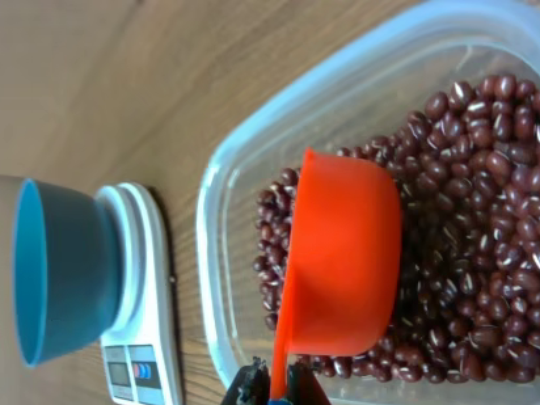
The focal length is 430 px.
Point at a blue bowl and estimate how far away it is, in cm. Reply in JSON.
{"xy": [66, 253], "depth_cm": 33.2}
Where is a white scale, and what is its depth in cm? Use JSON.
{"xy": [139, 340], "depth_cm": 38.6}
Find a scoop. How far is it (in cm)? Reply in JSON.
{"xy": [342, 260], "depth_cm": 11.2}
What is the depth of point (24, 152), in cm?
87.8
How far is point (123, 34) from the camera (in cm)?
50.8
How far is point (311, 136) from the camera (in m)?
0.167
